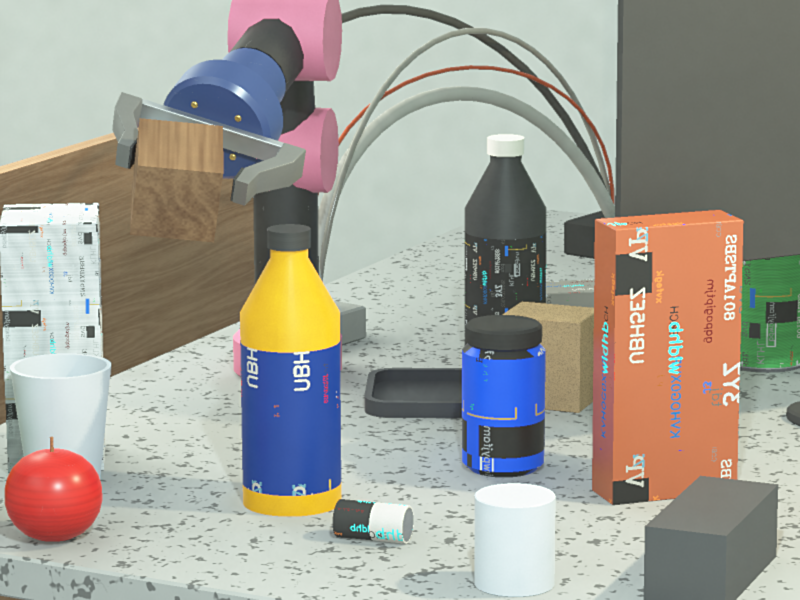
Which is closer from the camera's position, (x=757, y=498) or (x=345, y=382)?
(x=757, y=498)

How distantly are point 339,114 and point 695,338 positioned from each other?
383.0 cm

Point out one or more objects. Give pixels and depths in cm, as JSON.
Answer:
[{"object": "bottle", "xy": [290, 384], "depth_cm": 208.8}]

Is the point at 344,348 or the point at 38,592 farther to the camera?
the point at 344,348

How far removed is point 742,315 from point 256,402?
543 mm

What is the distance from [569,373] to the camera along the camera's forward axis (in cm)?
236.6

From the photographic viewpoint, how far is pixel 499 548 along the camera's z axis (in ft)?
6.348

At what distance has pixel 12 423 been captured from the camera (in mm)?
2206

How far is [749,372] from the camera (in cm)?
249.2

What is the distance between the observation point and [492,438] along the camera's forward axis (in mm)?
2189

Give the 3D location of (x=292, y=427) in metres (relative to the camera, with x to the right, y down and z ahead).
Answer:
(-0.074, 0.088, 2.095)

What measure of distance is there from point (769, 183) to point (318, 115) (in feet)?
1.329

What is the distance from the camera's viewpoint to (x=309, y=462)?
2104 mm

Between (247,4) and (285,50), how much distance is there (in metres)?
0.058

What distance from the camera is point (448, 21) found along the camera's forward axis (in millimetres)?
2784

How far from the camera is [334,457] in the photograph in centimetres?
211.9

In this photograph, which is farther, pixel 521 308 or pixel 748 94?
pixel 521 308

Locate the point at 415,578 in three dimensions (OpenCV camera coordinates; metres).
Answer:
(0.010, 0.182, 1.978)
